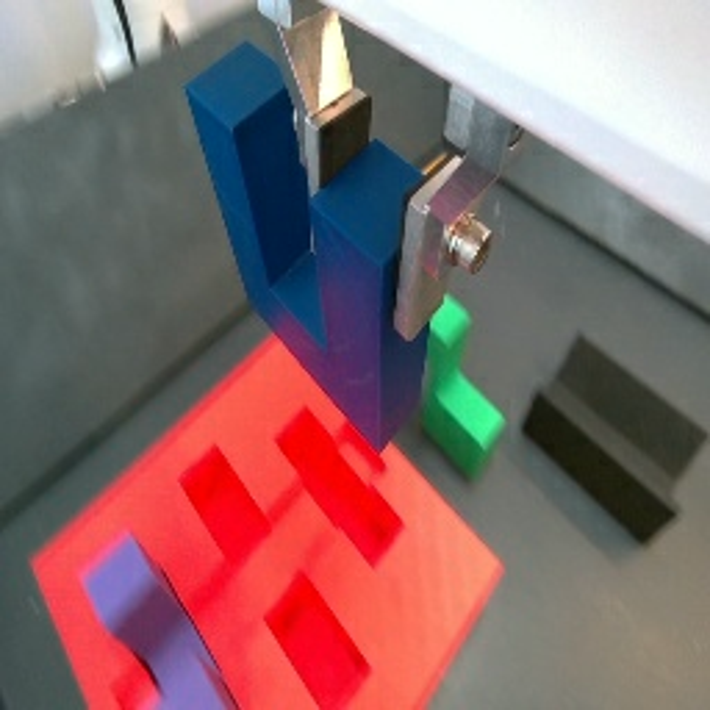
Query: Please report how much more distance separates the camera from the point at (547, 165) than from the point at (556, 328). I need it in centimetres.
Result: 8.4
Query: Let me know the depth of the point at (611, 539). I need it in centimetres.
Result: 35.5
Query: Need depth of the point at (500, 517) from the camera. I need it in centimetres.
Result: 36.6
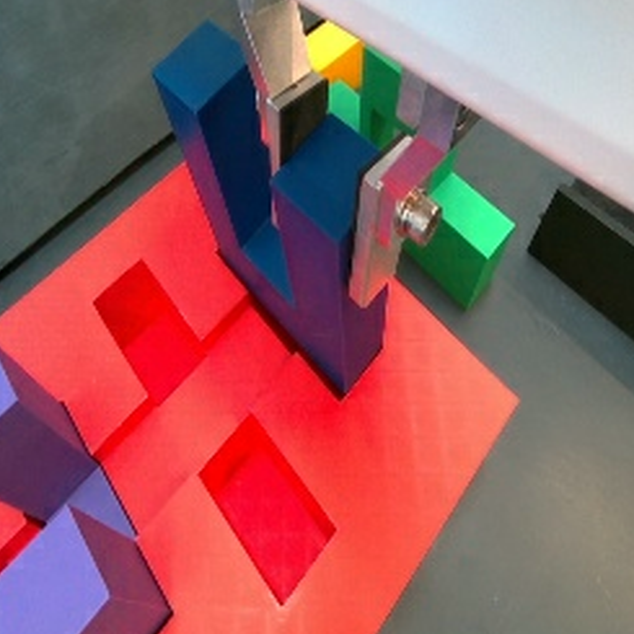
Query: Please report how much more distance separates the camera from the point at (348, 68) than from the point at (586, 138). I need it in centimetres.
Result: 30.7
Query: Let me know the depth of the point at (578, 265). I need it in centimetres.
Result: 28.0
Query: Need depth of the point at (130, 443) from the camera. I need it in centimetres.
Result: 20.7
